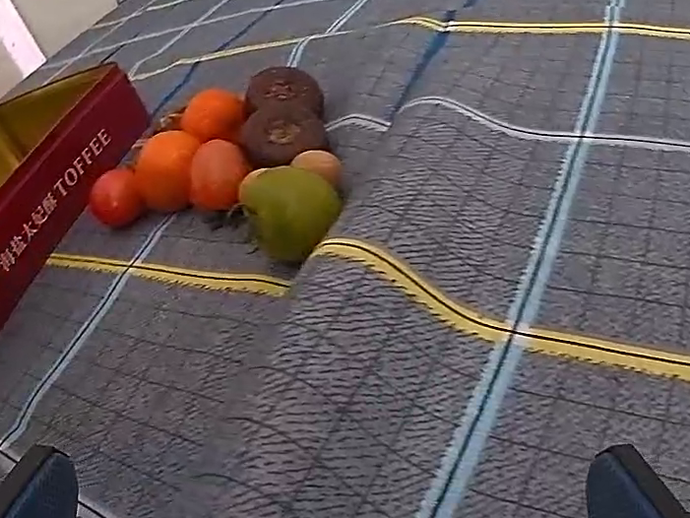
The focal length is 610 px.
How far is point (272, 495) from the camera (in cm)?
13.3
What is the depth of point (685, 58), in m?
0.259
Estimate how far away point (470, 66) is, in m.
0.310
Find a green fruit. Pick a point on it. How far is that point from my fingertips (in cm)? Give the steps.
Where the fingertips would meet: at (336, 439), depth ≈ 12.9 cm
Green fruit: at (287, 203), depth ≈ 22.6 cm
Forward = object depth - fingertip depth = 22.6 - 12.9 = 9.7 cm
Right of the fingertips ≈ -1.7 cm
Down from the fingertips ≈ -6.2 cm
Total distance = √(forward² + right² + down²) = √(9.7² + (-1.7)² + (-6.2)²) = 11.6 cm
